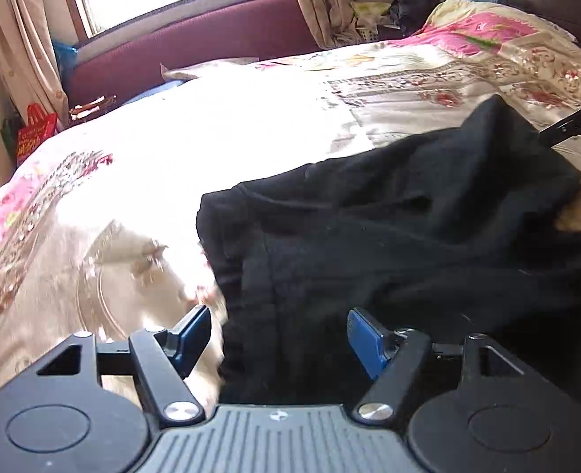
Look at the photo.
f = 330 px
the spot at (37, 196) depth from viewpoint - 0.489 metres.
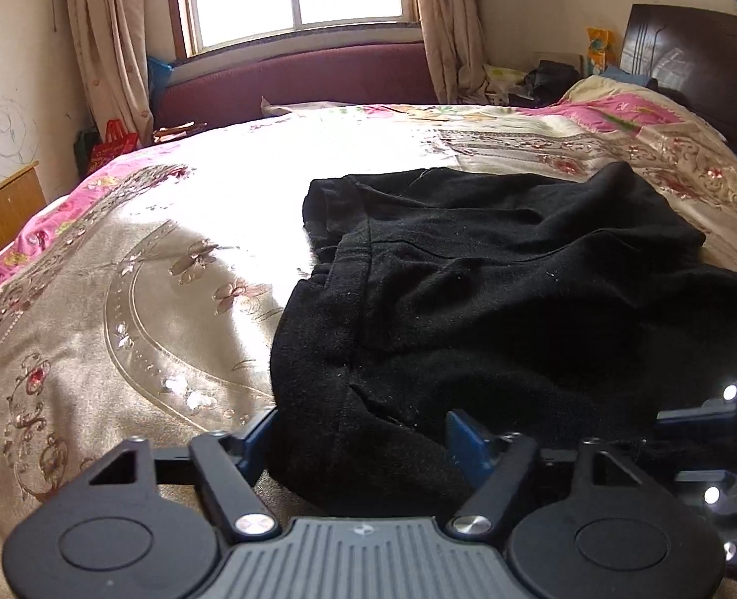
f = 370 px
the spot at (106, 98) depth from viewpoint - 1.492 metres.
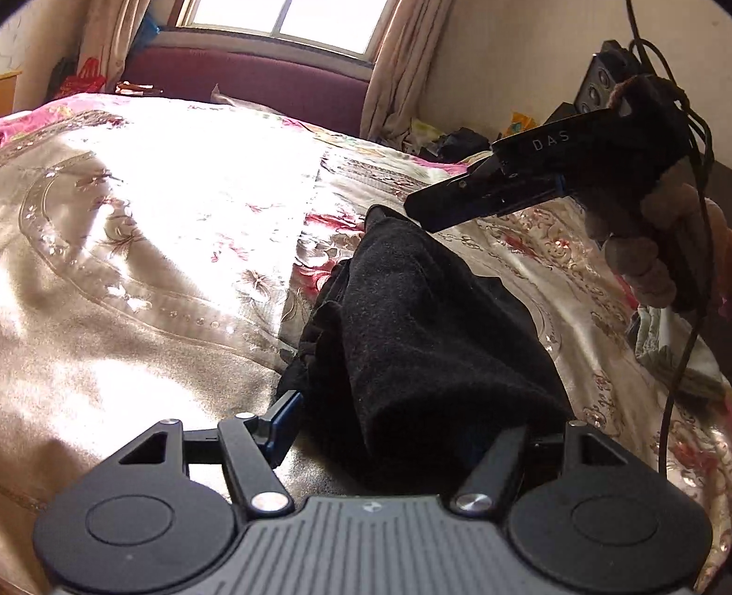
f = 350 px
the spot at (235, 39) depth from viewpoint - 1.661 metres.
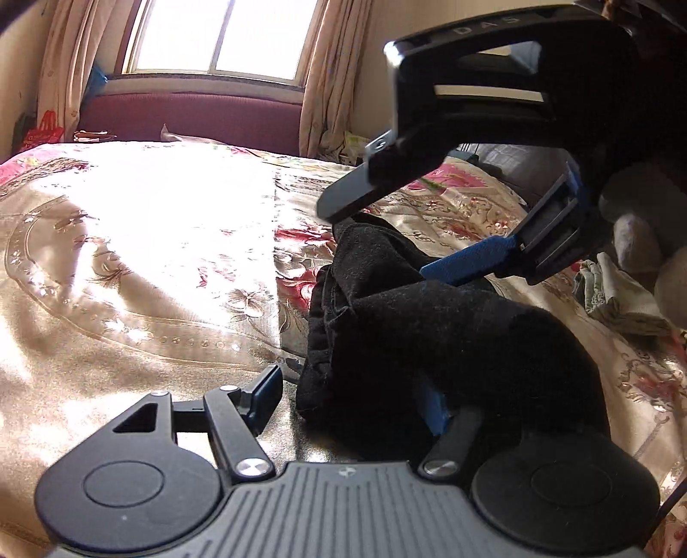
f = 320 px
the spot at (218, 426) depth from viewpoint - 0.077 metres.
